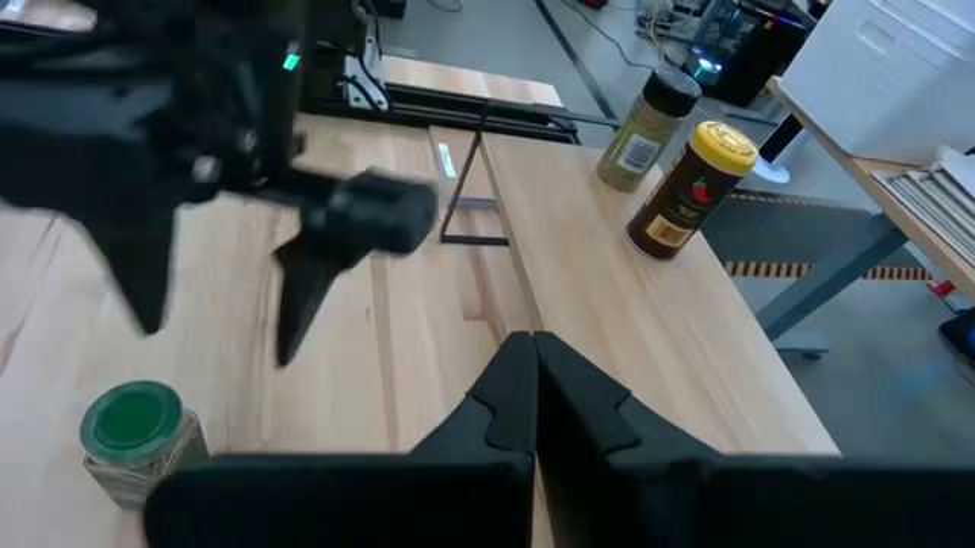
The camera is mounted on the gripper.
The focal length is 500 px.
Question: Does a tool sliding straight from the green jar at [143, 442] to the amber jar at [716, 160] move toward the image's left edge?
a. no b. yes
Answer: a.

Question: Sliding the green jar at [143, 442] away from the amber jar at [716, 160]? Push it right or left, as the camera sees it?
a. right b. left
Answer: b.

